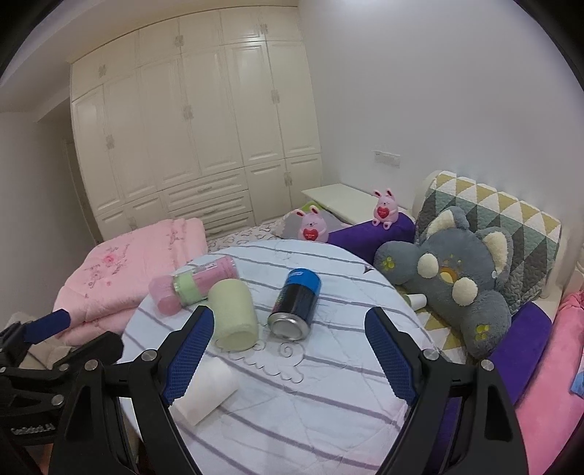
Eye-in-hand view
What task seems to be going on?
Picking up or arranging objects on a table.
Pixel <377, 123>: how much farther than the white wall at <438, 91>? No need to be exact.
529 mm.
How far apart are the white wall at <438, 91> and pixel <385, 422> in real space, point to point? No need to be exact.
1281 mm.
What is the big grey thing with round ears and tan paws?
It is a stuffed toy animal.
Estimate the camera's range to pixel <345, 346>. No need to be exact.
302 mm.
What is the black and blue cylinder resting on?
The black and blue cylinder is on the white table.
